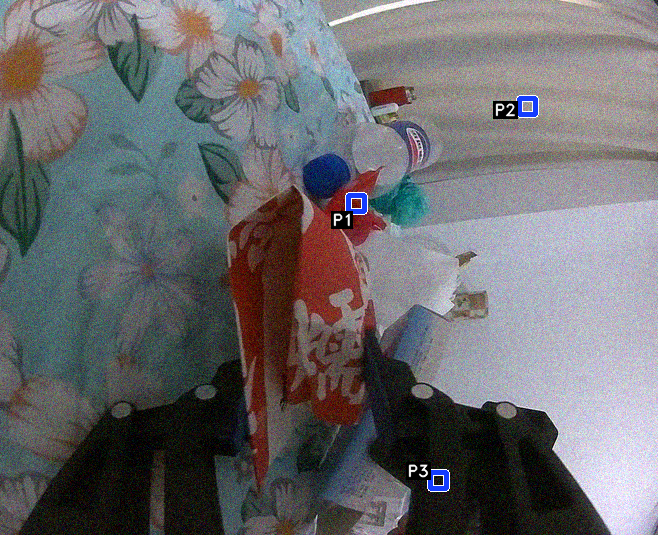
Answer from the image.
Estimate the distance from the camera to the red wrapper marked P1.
Around 18.2 cm.
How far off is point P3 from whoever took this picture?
Close to 4.6 cm.
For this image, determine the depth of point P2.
Estimated at 101.8 cm.
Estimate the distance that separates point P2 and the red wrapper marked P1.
Best guess: 151.0 cm.
